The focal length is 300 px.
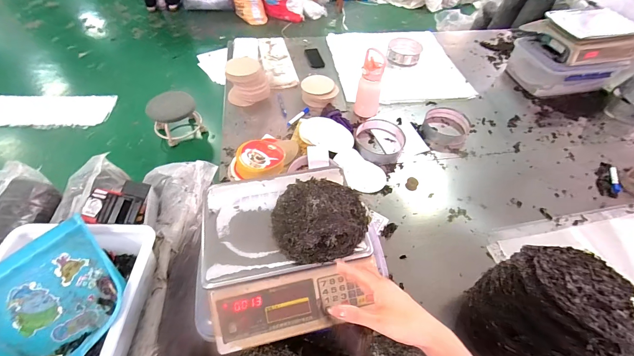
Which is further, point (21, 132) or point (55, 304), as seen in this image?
point (21, 132)

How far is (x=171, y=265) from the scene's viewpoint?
65.3 centimetres

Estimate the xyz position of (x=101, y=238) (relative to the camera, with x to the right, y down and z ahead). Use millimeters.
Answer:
(-399, 112, 553)

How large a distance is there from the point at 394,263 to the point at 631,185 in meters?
0.932

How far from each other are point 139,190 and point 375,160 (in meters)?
0.740

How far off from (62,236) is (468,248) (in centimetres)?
99.0

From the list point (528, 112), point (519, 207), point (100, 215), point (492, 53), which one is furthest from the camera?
point (492, 53)

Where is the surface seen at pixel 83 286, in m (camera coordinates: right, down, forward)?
(-0.422, 0.197, 0.538)

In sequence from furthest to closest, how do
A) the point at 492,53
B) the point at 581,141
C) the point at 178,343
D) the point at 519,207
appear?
the point at 492,53
the point at 581,141
the point at 519,207
the point at 178,343

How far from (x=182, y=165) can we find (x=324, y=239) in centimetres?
47.2

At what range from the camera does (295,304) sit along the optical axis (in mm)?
559

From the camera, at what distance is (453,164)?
43.37 inches

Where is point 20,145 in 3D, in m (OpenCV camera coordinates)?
(-1.784, -0.193, 1.802)

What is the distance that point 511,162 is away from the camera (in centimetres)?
111.4

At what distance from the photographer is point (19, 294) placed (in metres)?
0.501

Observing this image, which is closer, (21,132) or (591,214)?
(591,214)

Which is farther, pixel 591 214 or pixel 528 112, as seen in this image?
pixel 528 112

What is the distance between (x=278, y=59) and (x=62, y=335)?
1.284 metres

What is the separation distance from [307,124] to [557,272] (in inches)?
32.92

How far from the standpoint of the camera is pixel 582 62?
1.215 m

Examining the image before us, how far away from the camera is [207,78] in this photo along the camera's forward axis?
239.9 centimetres

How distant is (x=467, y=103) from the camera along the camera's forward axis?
4.393 feet

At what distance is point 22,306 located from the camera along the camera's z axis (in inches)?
19.69
